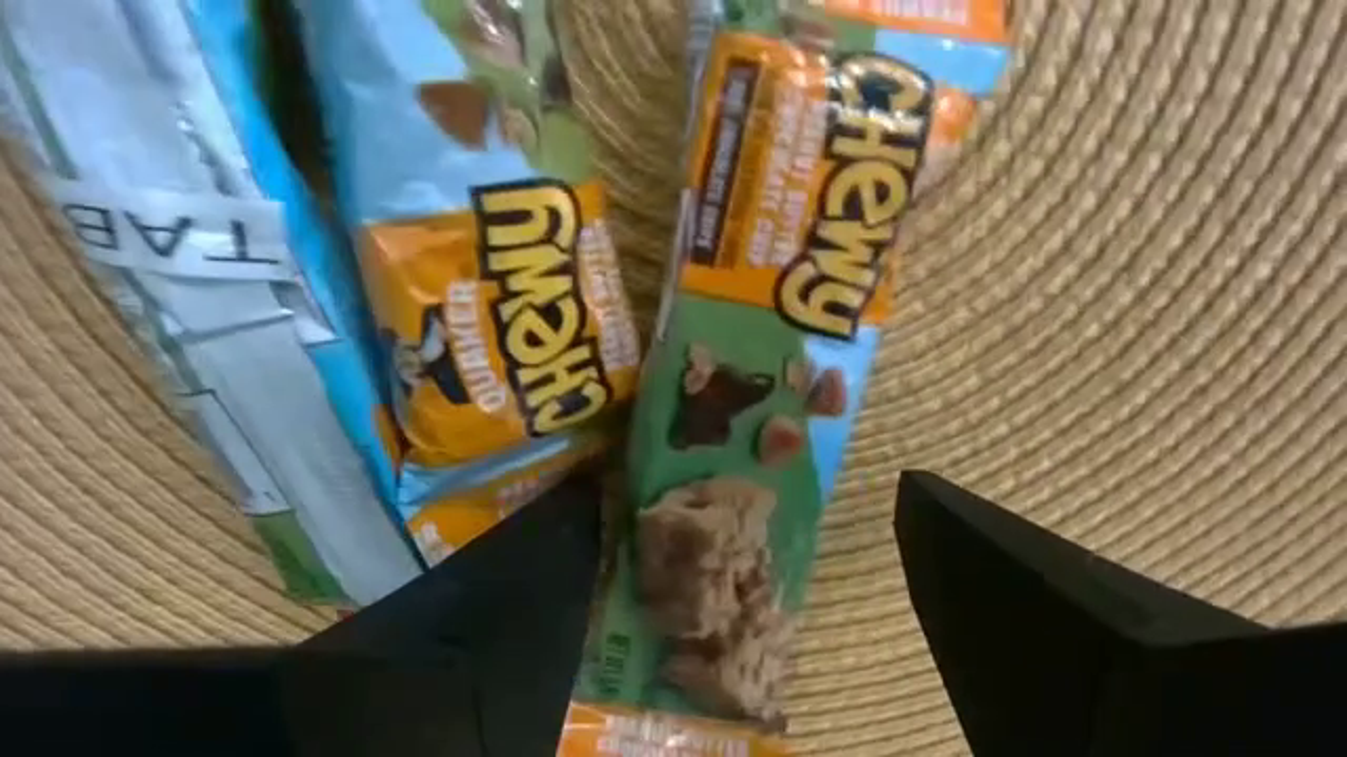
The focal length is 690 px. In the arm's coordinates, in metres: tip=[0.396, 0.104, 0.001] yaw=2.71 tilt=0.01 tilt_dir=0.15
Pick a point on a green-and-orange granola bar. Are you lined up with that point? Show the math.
Green-and-orange granola bar: pixel (758, 421)
Going straight down, the gripper lands at: (746, 497)
Gap right in the picture ≈ -0.001 m
Gap up in the picture ≈ 0.018 m
Picture right, in the arm's axes = (cos(yaw), sin(yaw)) = (cos(2.71), sin(2.71)) = (-0.908, 0.418)
Picture up, in the arm's axes = (-sin(yaw), cos(yaw)) = (-0.418, -0.908)
Move = gap right * picture right + gap up * picture up = -0.001 * (-0.908, 0.418) + 0.018 * (-0.418, -0.908) = (-0.007, -0.017) m
Target = tip + move = (0.396, 0.104) + (-0.007, -0.017) = (0.389, 0.087) m
Distance to move = sqrt((-0.007)^2 + (-0.017)^2) = 0.018 m
Lined up (within 0.02 m)? 0.018 < 0.02, so yes
